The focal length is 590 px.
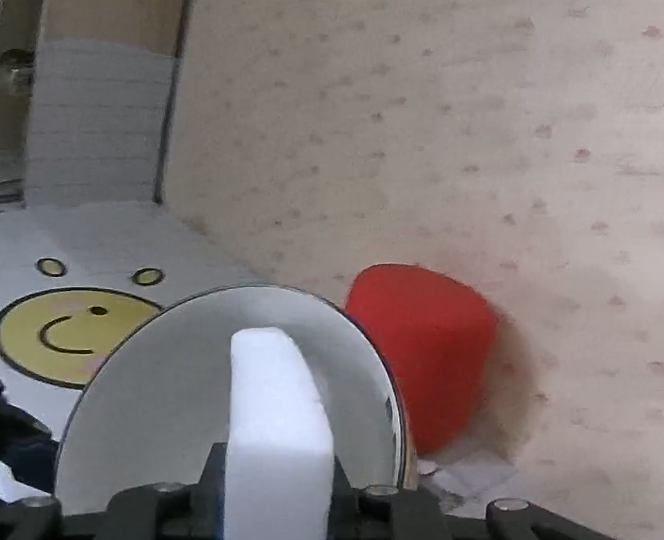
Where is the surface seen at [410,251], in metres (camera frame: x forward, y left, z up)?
(0.344, -0.045, 0.011)

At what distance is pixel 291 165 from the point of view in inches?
16.51

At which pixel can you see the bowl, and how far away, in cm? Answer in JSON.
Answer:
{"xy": [144, 405], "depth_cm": 17.5}

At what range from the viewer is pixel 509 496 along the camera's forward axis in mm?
270

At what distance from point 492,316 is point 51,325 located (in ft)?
0.796

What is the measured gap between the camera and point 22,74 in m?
0.464

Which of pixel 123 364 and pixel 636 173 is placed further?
pixel 636 173

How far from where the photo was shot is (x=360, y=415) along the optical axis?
0.156m

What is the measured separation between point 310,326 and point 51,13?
0.440m

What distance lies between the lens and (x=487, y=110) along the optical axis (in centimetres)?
29.2

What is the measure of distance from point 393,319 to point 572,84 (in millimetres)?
139

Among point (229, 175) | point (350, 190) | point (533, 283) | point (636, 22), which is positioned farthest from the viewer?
point (229, 175)

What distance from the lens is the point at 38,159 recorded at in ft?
1.608

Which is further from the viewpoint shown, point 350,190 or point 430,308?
point 350,190

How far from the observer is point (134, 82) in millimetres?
524

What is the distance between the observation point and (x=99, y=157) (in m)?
0.530

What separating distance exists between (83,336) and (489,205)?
0.762ft

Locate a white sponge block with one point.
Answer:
(276,429)

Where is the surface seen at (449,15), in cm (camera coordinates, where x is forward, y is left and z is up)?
(30.0, -6.6, 13.9)
